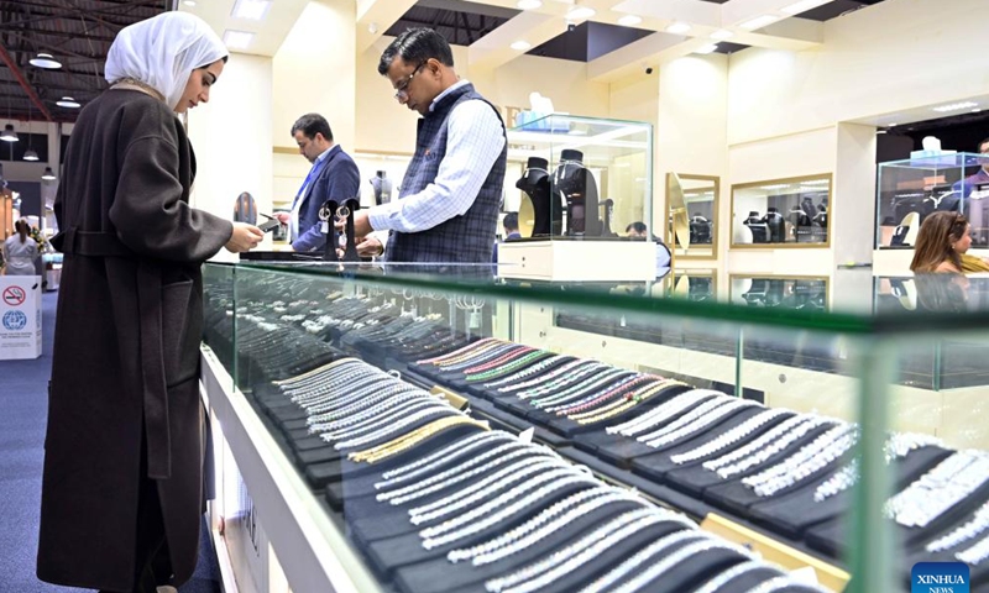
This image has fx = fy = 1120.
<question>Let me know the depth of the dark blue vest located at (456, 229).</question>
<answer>3191 millimeters.</answer>
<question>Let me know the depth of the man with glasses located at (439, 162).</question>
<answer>3224 millimeters.</answer>
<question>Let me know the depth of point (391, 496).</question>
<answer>1962 millimeters.</answer>
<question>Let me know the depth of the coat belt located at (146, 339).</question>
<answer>2639 millimeters.</answer>
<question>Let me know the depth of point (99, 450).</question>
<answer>2653 millimeters.</answer>
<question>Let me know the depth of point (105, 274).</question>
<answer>2673 millimeters.</answer>
